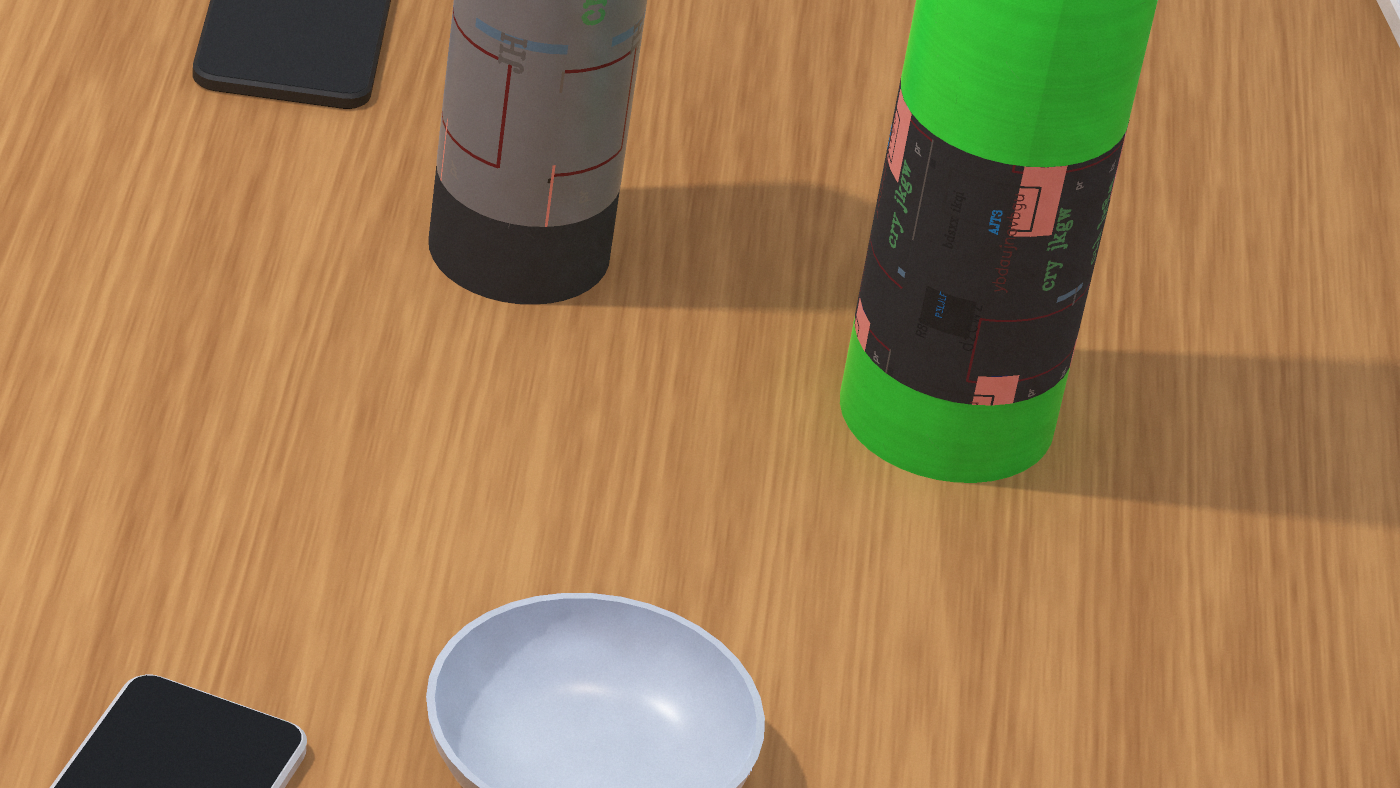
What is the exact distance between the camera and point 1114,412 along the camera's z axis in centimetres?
163.0

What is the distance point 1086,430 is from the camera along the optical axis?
161.9cm

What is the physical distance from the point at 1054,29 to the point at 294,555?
0.344 metres

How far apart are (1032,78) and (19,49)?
49.5 centimetres

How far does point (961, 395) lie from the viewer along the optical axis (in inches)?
61.21

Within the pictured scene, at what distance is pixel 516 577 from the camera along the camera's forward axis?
1.506 metres

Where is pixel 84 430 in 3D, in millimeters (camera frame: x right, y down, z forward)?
(-237, 14, 1539)

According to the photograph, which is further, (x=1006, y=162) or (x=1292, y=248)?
(x=1292, y=248)

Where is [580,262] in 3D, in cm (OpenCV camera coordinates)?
(-4.9, -5.4, 163.3)

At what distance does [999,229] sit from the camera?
150.4 centimetres

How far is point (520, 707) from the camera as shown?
144.4 centimetres

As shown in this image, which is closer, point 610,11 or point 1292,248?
point 610,11

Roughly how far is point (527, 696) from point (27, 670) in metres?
0.179

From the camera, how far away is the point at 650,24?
5.926 ft

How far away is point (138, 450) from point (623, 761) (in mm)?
241

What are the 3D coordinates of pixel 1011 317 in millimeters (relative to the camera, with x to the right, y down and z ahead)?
(119, -29, 1531)

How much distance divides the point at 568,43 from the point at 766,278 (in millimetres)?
165

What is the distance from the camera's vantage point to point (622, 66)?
62.19 inches

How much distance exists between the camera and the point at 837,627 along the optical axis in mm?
1507

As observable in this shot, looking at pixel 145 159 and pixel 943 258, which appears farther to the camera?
pixel 145 159

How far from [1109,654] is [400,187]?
1.241ft
